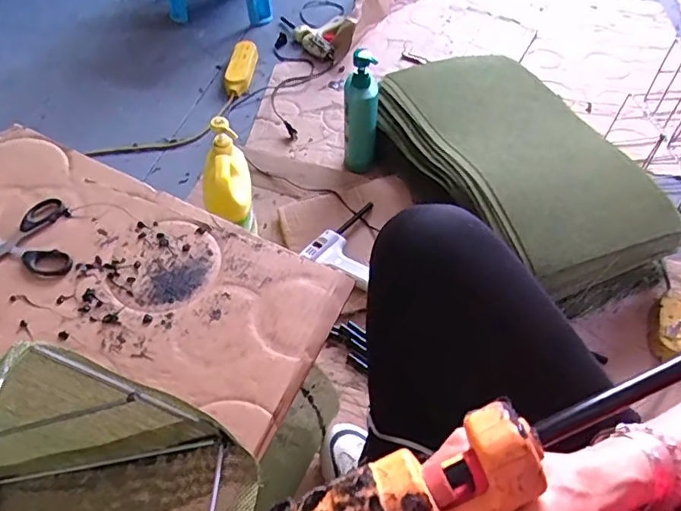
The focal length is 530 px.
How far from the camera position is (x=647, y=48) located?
1435 millimetres

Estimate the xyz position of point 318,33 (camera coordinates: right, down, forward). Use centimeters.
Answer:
(-5.7, -58.7, 140.4)

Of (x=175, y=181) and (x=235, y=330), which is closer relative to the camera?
(x=235, y=330)

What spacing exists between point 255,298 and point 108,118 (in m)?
0.92

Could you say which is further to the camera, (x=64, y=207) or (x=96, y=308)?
(x=64, y=207)

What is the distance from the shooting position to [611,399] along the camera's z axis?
26.3 cm

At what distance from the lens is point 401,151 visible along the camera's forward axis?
3.373 feet

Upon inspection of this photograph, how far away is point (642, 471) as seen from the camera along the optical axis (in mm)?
303

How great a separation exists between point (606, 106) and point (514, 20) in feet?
1.23

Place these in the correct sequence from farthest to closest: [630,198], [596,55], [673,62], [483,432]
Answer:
[596,55] → [673,62] → [630,198] → [483,432]

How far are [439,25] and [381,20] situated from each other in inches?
6.42

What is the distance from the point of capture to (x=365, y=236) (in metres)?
1.02

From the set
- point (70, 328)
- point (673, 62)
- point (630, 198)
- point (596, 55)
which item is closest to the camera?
point (70, 328)

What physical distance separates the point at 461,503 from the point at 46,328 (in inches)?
17.00

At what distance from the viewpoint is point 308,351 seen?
51.0 centimetres

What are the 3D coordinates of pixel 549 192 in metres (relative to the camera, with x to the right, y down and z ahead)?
(0.353, -0.107, 0.899)

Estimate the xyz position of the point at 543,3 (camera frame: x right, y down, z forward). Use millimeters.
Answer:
(598, -743, 1570)

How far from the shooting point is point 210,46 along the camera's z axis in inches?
56.13

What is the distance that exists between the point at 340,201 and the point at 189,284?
540mm

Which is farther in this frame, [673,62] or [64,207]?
[673,62]

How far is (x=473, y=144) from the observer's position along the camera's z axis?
0.95 m

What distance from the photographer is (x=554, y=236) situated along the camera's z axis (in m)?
0.86

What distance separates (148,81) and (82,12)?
0.38 m
